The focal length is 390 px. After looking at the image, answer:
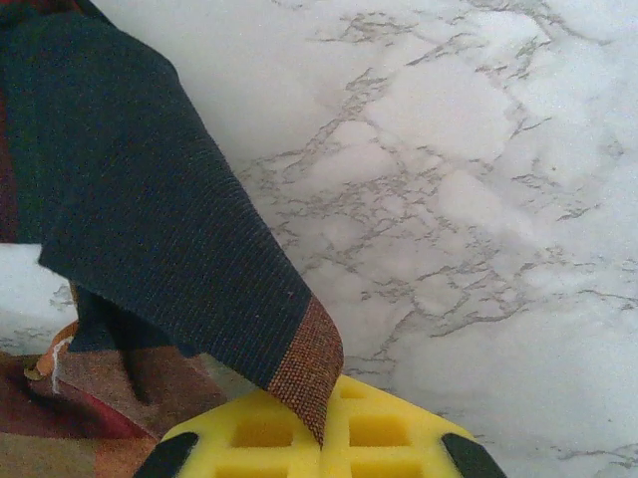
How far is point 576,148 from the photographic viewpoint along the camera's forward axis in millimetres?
157

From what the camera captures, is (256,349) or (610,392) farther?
(610,392)

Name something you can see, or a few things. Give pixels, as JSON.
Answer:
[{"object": "shirt", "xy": [151, 229]}]

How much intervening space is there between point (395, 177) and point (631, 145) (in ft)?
0.307

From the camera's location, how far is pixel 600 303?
153 mm

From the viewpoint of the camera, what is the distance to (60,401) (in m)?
0.156

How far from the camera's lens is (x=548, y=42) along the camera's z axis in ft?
0.527

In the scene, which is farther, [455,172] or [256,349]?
[455,172]

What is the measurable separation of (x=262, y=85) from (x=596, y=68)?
0.139m

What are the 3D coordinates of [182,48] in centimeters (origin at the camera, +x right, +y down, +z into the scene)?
(-6.3, -9.0, 18.0)

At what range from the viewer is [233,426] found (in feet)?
0.223

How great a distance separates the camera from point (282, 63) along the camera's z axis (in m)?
0.174

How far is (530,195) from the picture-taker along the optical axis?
15.8 centimetres

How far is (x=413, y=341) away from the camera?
161mm

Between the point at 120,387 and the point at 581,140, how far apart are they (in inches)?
8.13

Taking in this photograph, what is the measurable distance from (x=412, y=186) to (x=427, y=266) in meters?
0.034

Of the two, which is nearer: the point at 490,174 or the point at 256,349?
the point at 256,349

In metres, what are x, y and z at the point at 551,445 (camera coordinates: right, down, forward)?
(0.091, 0.080, 0.152)
